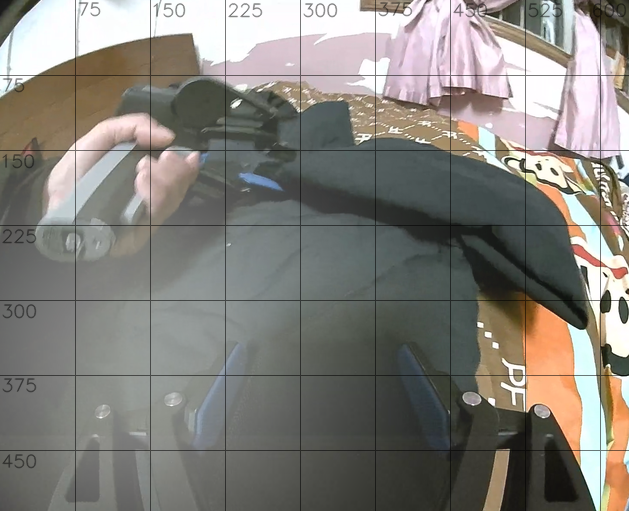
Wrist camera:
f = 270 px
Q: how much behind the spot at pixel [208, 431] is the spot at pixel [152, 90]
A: ~8.5 cm
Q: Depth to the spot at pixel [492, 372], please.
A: ~11.3 cm
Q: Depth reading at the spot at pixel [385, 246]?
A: ~17.5 cm
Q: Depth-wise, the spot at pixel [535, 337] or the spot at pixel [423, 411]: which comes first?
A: the spot at pixel [423, 411]
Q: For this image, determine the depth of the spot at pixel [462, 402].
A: ~6.8 cm
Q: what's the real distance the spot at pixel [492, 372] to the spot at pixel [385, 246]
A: ~10.8 cm
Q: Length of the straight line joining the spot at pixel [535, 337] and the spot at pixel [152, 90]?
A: ~34.2 cm
